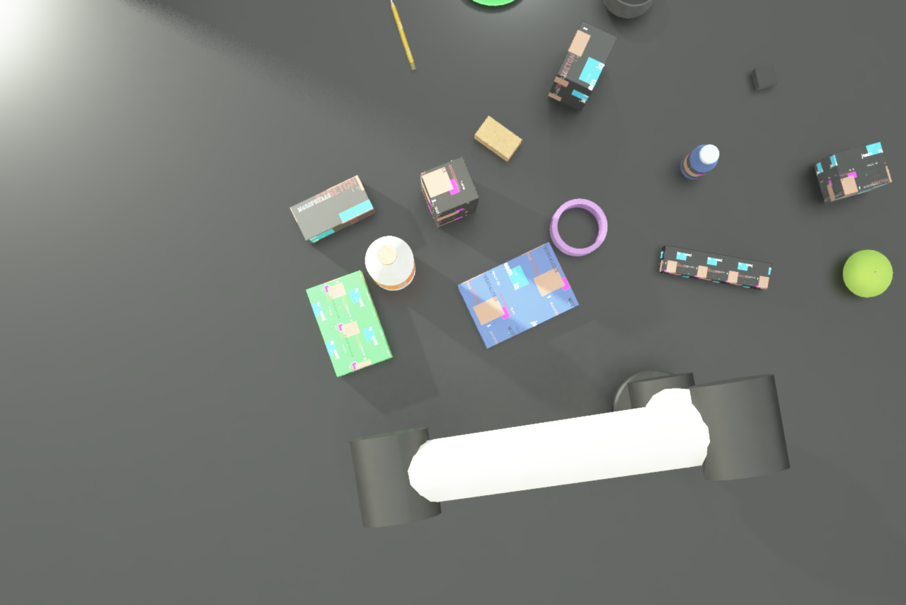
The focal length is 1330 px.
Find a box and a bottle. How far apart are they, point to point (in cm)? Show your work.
Box: pixel (497, 138), depth ~ 225.5 cm
Bottle: pixel (699, 161), depth ~ 217.5 cm
Offset in the image plane ~ 33.2 cm
Depth offset = 225.5 - 217.5 = 8.0 cm
Straight-line distance = sqrt(offset in the image plane**2 + depth offset**2) = sqrt(33.2**2 + 8.0**2) = 34.2 cm
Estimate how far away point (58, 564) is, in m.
2.251
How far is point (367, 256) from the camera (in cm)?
208.7
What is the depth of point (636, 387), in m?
2.109
